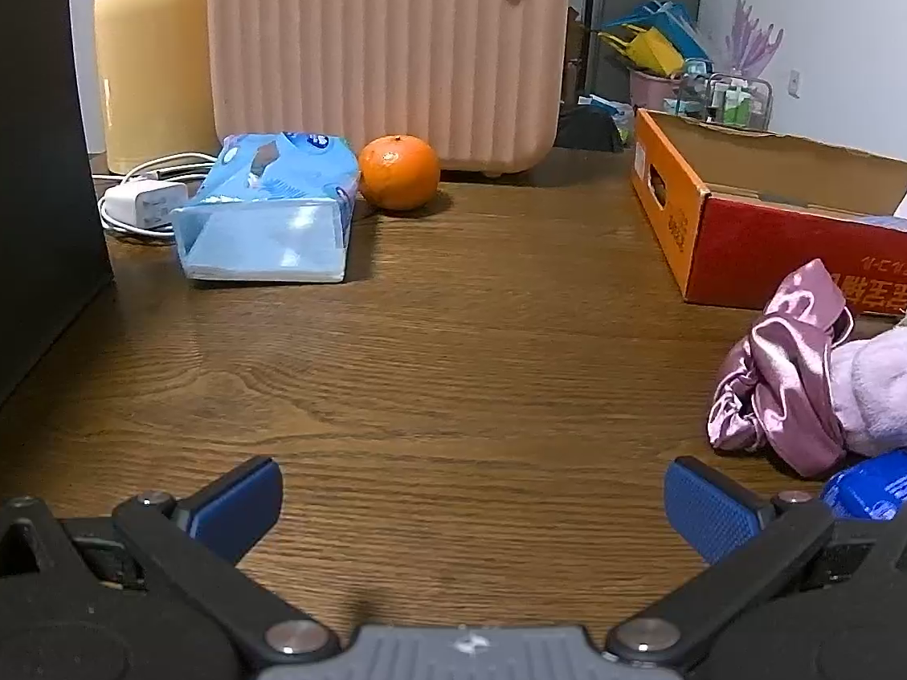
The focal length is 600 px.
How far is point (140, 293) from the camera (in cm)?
32.8
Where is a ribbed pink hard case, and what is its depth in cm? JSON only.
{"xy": [390, 36], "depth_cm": 43.1}
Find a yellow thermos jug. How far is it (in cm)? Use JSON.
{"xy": [153, 28], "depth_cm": 43.3}
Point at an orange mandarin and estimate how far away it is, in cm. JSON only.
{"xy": [400, 173], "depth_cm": 41.6}
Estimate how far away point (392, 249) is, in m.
0.390
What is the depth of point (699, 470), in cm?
12.7
